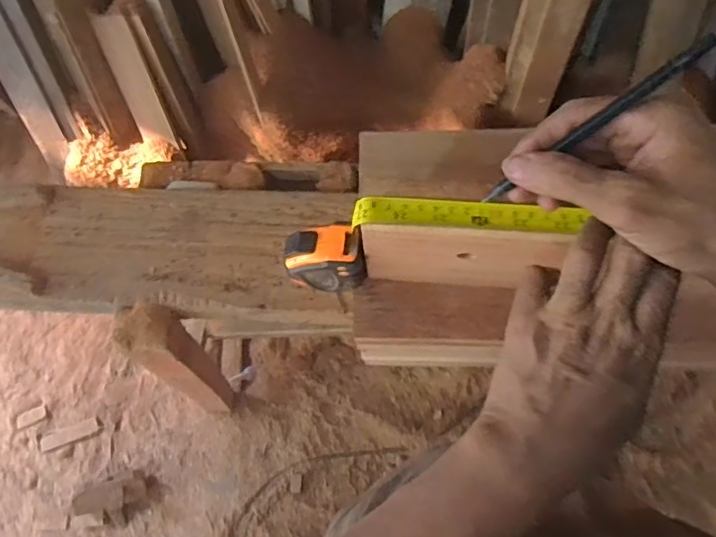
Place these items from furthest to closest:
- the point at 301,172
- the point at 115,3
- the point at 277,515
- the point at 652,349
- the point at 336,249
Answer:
the point at 277,515
the point at 115,3
the point at 301,172
the point at 336,249
the point at 652,349

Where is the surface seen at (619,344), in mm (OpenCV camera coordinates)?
(147, 43, 320)

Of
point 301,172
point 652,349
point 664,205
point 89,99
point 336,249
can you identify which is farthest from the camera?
point 89,99

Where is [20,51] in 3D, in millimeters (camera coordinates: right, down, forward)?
(-645, -415, 1029)

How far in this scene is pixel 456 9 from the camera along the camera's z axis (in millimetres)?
1253

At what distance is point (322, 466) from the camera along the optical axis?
51.08 inches

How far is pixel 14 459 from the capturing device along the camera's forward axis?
4.278ft

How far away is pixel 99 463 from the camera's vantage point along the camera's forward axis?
1.307 meters

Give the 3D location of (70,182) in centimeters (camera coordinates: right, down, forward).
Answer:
(-65.8, -19.7, 124.1)

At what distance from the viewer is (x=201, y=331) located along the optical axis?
112.3 centimetres

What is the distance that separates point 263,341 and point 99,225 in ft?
2.325

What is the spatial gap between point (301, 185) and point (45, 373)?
1013mm

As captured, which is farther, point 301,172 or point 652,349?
point 301,172

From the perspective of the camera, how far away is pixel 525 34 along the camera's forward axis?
44.83 inches

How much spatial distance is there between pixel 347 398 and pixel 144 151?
0.740 meters

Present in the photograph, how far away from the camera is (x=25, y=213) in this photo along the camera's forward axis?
0.716 meters

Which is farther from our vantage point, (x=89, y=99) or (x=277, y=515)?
(x=277, y=515)

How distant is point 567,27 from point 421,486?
104.3 centimetres

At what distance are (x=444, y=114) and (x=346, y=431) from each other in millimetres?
784

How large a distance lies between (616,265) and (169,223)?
55.2cm

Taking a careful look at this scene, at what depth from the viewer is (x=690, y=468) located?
128.6 cm

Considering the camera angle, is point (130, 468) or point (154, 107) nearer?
point (154, 107)

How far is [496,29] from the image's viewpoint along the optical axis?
3.818ft
